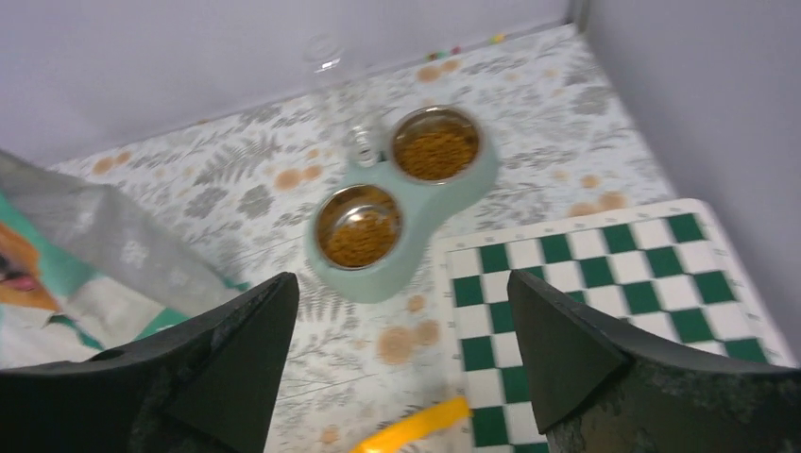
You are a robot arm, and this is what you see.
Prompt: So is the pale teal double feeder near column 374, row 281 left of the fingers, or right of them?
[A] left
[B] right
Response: [A] left

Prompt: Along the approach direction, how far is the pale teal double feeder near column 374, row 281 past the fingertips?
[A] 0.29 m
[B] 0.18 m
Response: [B] 0.18 m

